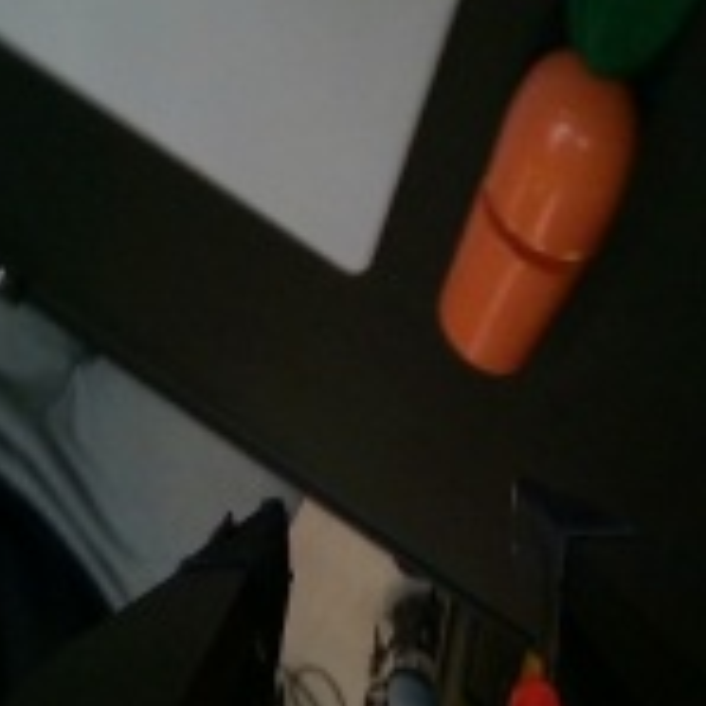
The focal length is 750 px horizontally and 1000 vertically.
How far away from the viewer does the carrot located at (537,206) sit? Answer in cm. About 20.7 centimeters
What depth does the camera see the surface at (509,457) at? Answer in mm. About 278 millimeters
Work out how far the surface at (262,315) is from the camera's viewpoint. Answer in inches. About 11.3 inches
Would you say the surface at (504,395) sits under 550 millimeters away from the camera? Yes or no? Yes
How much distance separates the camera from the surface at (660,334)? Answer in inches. About 9.3 inches
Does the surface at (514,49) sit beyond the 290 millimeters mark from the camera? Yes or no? No
